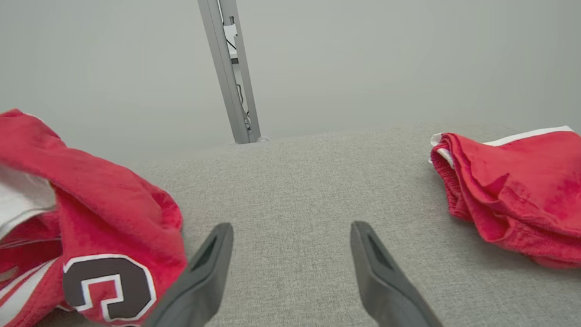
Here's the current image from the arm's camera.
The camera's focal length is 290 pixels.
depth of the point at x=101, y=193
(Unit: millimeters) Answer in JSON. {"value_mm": 175}
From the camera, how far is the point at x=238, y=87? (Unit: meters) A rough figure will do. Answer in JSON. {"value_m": 0.69}
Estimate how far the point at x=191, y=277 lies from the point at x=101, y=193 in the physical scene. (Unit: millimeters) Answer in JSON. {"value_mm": 134}
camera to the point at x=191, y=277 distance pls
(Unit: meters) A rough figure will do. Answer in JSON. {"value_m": 0.08}
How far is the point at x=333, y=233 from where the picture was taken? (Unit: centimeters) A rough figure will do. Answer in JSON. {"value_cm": 23}
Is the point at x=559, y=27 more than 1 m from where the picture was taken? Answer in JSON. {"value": false}
